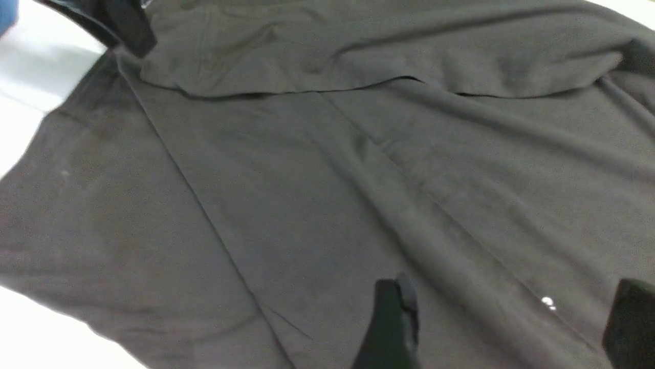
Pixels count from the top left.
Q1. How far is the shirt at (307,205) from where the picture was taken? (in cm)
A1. 39.6 cm

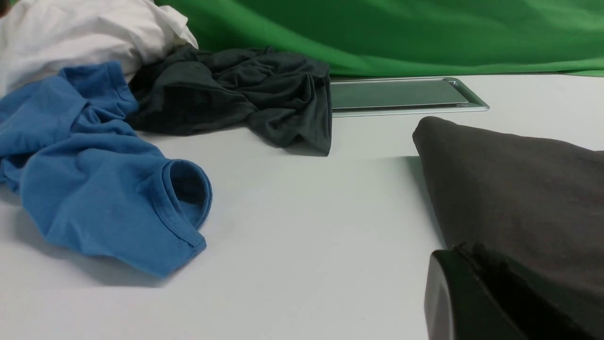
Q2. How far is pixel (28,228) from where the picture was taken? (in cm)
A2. 36.8 cm

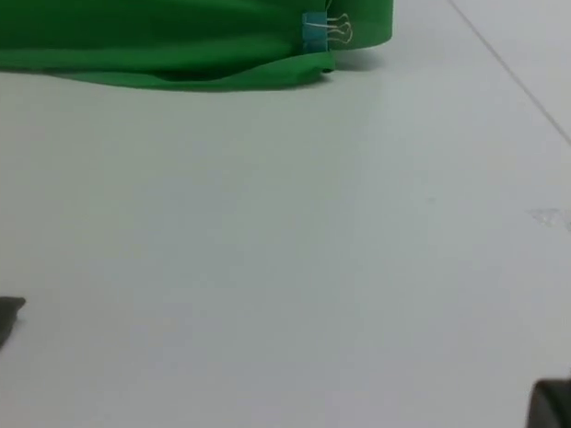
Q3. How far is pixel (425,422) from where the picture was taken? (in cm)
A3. 35.0 cm

